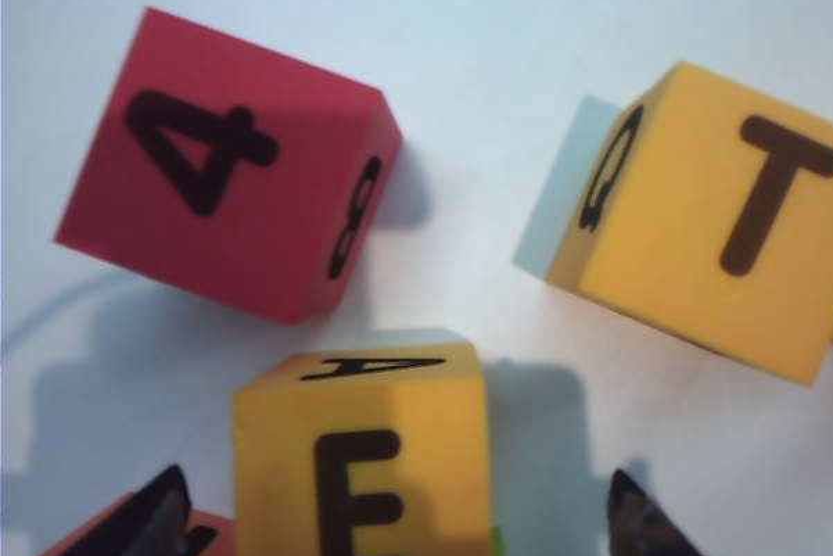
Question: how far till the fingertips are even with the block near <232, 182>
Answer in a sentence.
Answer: In the pointing direction, the distance still to close between the jaws and the block near <232, 182> is 5.0 centimeters.

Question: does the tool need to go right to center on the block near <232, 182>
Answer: No

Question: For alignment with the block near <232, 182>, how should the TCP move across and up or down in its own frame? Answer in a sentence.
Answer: To center the block near <232, 182> on the tool axis, the gripper moves 3.5 centimeters to the left and 2.9 centimeters up.

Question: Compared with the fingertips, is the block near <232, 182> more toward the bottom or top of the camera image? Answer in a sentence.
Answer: The block near <232, 182> is closer to the top edge than the fingertips.

